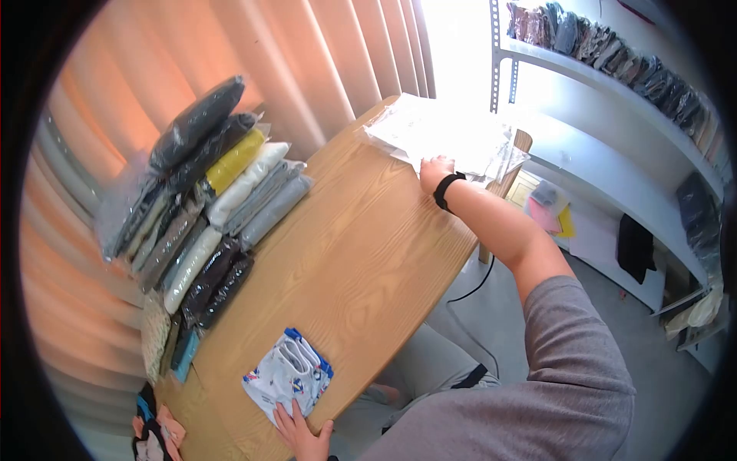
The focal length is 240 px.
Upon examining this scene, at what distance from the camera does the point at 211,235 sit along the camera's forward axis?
1.457ft

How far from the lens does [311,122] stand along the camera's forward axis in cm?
68.3

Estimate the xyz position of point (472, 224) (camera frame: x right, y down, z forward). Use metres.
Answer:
(0.144, -0.024, 0.351)

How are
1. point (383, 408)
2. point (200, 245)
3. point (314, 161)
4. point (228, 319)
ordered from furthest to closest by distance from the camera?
point (314, 161), point (383, 408), point (228, 319), point (200, 245)

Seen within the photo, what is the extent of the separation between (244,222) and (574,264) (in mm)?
1581

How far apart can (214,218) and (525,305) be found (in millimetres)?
598

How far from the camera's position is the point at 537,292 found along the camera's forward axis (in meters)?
0.213

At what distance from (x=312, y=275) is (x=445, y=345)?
37.8 cm

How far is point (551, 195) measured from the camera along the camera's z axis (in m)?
1.084

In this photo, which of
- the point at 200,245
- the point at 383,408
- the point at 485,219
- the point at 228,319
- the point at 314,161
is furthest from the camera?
the point at 314,161

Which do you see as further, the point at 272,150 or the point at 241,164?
the point at 272,150

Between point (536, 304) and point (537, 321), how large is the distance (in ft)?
0.062

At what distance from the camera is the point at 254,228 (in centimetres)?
55.3

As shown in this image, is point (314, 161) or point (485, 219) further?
point (314, 161)

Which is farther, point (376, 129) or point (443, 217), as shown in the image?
point (376, 129)

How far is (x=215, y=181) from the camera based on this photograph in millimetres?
423

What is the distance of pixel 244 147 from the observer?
44.4 centimetres

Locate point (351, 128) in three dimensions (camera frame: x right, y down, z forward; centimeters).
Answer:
(-10.3, -39.0, 76.1)

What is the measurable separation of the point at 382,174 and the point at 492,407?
22.27 inches

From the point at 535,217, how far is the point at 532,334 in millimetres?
1107

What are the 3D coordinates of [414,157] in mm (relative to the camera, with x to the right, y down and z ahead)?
(87, -211, 583)

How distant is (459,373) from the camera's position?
49.1cm

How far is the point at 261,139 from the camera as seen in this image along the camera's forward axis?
467 mm
